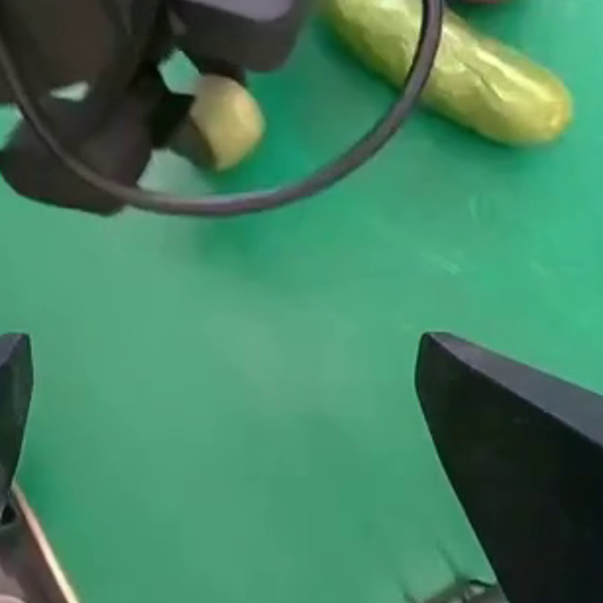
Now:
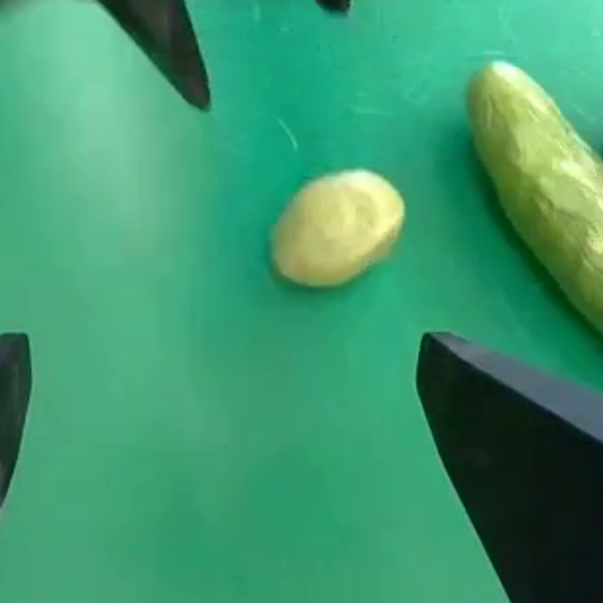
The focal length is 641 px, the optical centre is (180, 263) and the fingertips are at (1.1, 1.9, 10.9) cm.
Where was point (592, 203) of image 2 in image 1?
[401, 22]
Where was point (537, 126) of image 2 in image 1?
out of view
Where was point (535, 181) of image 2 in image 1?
[356, 22]
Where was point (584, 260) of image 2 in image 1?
[406, 66]
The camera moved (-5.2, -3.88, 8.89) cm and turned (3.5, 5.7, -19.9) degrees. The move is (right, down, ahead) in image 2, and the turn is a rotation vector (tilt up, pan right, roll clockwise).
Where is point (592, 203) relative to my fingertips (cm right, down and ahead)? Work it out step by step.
Same point in image 1: (401, 22)
Lens distortion: small
Without the rotation = (401, 22) rotated by (-3.5, -5.7, 19.9) degrees = (388, 146)
Parallax in x = 388 - 592 = -204 px
Pixels from centre = 388 - 180 = 208 px
Depth = (focal length · move right - pixels from centre · move ahead) / parallax = (641 · (-5.2) - 208 · 8.89) / (-204) = (-3333.2 - 1849.12) / (-204) = -5182.32 / (-204) = 25.4 cm
Right of the camera ≈ 16.5 cm
Down from the camera ≈ -2.4 cm
Offset = (right, down, depth) - fingertips = (16.5, -2.4, 25.4) - (1.1, 1.9, 10.9) = (15.4, -4.3, 14.5) cm
Would closing now pinch that exact spot? no
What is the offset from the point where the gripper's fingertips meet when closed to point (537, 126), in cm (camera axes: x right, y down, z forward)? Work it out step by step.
Same point in image 1: out of view, so can't triangulate
Depth ≈ 26.7 cm
Right of the camera ≈ 15.0 cm
Down from the camera ≈ -5.8 cm
Offset = (right, down, depth) - fingertips = (15.0, -5.8, 26.7) - (1.1, 1.9, 10.9) = (13.9, -7.7, 15.8) cm
Would closing now pinch that exact spot? no
